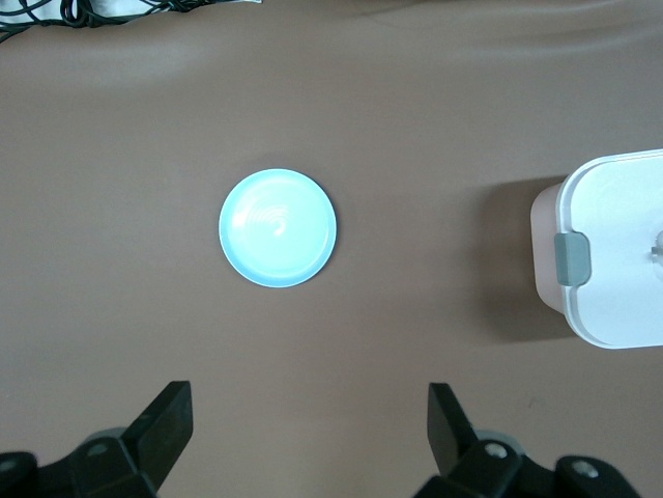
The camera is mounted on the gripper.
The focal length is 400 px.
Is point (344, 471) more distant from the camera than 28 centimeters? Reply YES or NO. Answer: YES
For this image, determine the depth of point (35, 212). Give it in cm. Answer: 65.8 centimeters
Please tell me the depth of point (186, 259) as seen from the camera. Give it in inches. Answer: 25.8 inches
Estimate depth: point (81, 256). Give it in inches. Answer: 26.0 inches
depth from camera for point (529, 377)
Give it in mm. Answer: 649 millimeters
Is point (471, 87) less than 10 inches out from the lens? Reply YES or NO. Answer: NO
